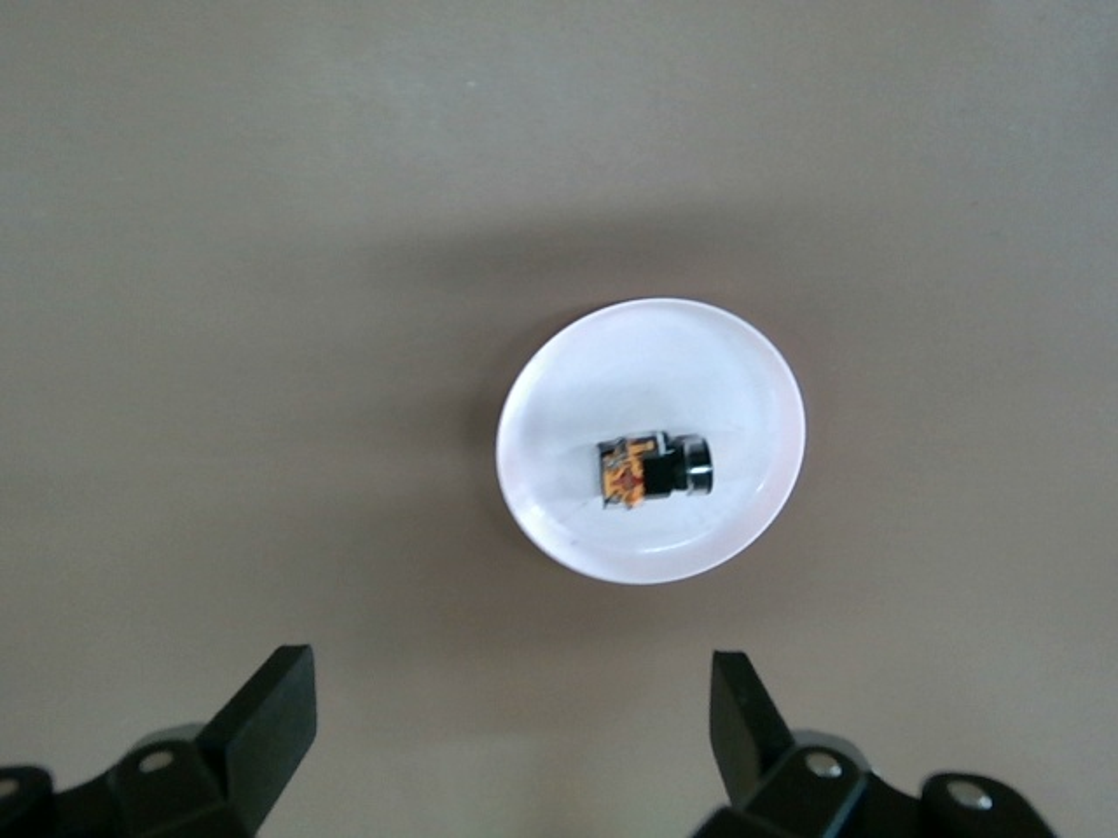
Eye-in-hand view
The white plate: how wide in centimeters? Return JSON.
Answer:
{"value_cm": 19}
